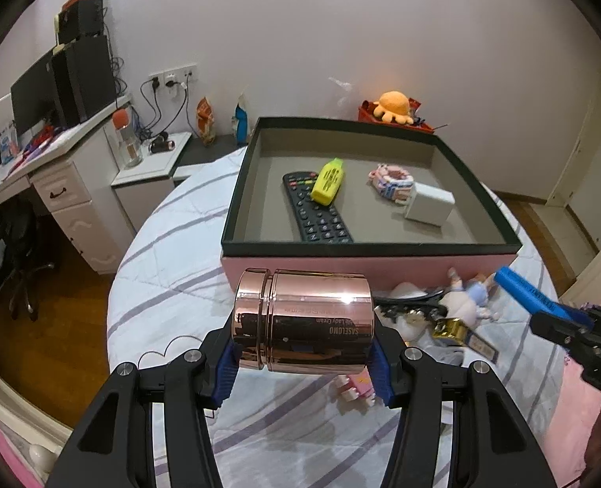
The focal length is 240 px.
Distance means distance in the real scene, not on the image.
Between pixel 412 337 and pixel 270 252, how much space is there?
0.415ft

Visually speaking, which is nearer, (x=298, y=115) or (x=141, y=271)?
(x=141, y=271)

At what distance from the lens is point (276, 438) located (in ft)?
0.397

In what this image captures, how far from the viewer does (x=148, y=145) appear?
0.950 meters

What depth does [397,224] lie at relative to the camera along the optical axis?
254mm

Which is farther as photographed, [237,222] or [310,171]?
[310,171]

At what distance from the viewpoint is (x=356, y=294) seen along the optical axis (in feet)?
0.294

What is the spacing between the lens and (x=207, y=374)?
0.068 meters

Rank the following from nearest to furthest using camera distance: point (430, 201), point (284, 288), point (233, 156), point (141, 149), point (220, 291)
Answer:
point (284, 288), point (220, 291), point (430, 201), point (233, 156), point (141, 149)

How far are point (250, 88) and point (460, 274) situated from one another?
111.6cm

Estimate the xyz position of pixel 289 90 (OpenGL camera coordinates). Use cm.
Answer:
(-5.3, 71.1, -96.5)

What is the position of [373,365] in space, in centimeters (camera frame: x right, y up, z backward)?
(2.8, -4.7, -8.3)

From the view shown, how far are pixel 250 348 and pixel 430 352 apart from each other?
0.149 m

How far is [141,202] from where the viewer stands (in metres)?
0.873

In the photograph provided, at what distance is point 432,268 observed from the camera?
0.180 metres

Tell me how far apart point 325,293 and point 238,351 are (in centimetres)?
3.9

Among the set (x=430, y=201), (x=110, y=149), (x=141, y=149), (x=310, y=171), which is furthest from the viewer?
(x=141, y=149)

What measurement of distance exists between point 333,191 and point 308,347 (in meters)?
0.189

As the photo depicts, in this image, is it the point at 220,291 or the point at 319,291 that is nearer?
the point at 319,291

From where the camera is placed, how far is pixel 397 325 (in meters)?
0.165

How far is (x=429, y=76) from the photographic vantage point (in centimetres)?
91.1

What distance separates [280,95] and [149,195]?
734mm

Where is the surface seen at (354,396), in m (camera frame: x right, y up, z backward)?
(0.034, -0.095, -0.128)
